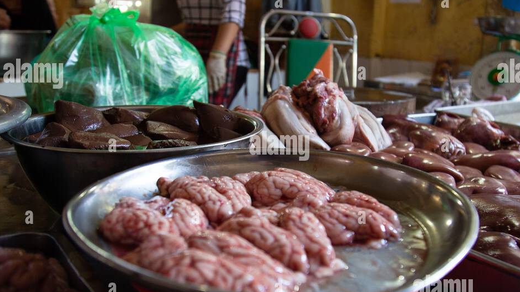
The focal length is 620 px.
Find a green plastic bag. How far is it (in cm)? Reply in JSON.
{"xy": [116, 65], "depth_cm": 118.8}
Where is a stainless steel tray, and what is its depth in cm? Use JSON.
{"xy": [368, 268], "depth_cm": 61.3}
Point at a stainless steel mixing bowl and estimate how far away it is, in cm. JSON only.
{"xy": [96, 164], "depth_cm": 73.5}
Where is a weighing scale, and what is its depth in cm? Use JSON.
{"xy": [509, 59], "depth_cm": 193.3}
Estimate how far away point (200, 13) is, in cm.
203.6
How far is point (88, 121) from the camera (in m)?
0.878
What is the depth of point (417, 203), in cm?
72.3
